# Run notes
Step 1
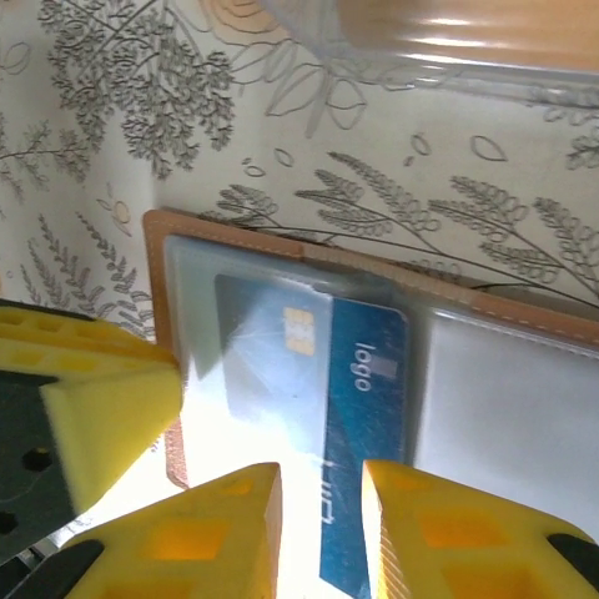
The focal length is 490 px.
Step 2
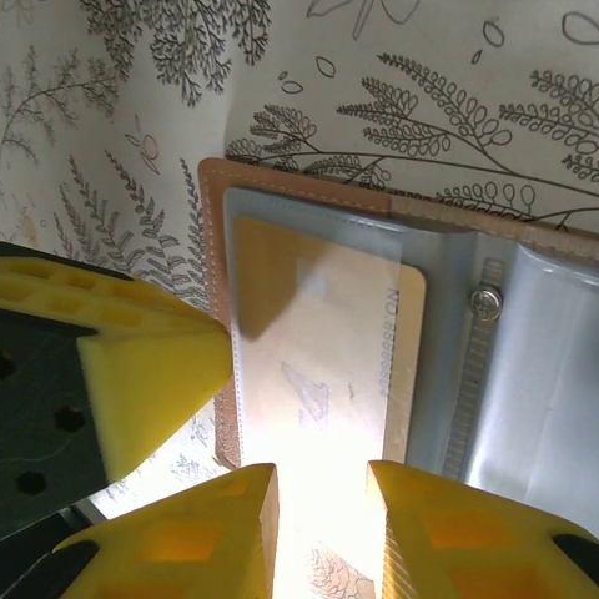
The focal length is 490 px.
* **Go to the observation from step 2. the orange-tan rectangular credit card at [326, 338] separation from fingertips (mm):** 35
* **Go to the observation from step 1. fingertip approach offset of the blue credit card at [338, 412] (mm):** 25
